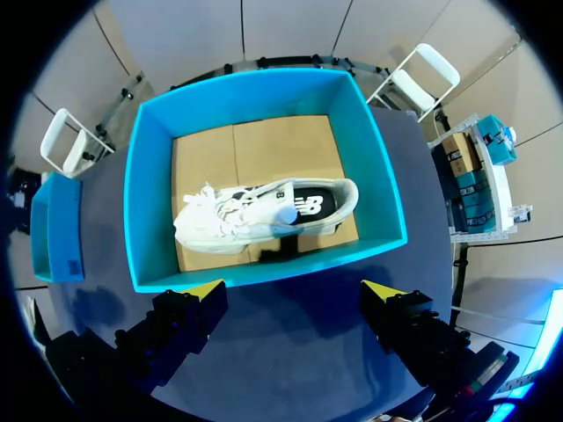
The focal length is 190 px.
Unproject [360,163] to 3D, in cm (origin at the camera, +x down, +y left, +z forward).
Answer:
(-9.2, -11.4, 29.6)

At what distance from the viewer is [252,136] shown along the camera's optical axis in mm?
347

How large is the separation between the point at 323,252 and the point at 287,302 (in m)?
0.127

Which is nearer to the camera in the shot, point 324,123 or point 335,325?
point 335,325

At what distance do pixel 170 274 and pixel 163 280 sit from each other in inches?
1.93

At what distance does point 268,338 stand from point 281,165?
1.115 ft

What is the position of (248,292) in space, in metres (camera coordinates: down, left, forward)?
(0.140, 0.083, 0.313)

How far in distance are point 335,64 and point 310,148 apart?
6.025 ft

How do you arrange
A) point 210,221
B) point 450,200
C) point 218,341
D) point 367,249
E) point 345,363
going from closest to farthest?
point 367,249
point 210,221
point 218,341
point 345,363
point 450,200

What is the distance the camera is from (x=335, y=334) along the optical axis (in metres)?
0.320

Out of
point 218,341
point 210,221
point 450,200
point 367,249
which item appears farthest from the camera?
point 450,200

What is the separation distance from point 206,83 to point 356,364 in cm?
63.4

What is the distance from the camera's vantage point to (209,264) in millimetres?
307

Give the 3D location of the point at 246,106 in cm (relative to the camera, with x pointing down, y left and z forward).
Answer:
(-20.8, 8.9, 30.0)

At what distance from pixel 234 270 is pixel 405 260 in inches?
14.04

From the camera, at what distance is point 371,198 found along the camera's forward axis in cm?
28.1

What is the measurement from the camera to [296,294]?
0.322m

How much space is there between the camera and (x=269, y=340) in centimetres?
30.3

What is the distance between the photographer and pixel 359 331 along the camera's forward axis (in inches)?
12.82

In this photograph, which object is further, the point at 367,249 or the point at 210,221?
the point at 210,221

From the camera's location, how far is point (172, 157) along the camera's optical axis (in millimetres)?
318

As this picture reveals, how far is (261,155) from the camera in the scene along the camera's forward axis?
34.5 cm

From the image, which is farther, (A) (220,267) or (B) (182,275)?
(A) (220,267)
